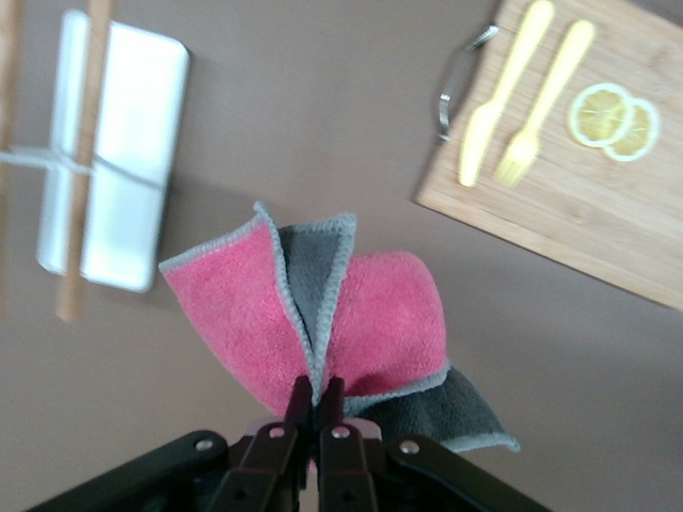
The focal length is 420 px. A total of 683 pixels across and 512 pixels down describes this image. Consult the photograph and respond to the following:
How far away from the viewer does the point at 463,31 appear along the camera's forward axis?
38.7 centimetres

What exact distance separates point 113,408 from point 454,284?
39.6cm

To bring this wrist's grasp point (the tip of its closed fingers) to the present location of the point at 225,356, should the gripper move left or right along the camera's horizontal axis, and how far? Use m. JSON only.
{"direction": "left", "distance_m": 0.037}

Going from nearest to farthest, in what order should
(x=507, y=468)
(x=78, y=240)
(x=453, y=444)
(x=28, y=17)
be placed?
(x=453, y=444) → (x=78, y=240) → (x=28, y=17) → (x=507, y=468)

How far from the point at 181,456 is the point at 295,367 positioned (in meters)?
0.055

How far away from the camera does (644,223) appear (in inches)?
16.74

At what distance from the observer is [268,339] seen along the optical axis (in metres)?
0.158

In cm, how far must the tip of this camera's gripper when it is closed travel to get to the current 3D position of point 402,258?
7.2

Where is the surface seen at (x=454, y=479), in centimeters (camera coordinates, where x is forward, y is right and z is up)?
(9.8, 2.6, -5.2)

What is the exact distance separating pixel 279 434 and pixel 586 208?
41.1 centimetres

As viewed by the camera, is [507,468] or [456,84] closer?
[456,84]

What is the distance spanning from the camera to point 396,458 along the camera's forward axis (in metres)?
0.107

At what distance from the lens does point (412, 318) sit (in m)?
0.159

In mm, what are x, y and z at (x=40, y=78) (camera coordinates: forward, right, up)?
(377, -280, 167)

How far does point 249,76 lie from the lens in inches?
15.19

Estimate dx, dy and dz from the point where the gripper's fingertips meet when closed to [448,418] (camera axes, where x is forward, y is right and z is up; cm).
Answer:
(0.2, 5.2, -0.1)

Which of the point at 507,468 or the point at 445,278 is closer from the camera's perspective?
the point at 445,278

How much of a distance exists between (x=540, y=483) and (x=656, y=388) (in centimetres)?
17.8

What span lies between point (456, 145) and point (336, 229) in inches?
10.89

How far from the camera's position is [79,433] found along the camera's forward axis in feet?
1.498

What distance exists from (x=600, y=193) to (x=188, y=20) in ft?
1.407

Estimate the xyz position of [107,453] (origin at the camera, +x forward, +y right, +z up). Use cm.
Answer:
(46.4, -26.9, -21.9)

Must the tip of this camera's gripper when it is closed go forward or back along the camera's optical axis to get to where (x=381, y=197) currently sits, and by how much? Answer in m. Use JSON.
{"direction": "forward", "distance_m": 0.253}

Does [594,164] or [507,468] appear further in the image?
[507,468]

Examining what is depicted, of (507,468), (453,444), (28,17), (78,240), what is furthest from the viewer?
(507,468)

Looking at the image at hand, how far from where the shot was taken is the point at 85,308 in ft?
1.399

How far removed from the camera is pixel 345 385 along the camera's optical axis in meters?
0.160
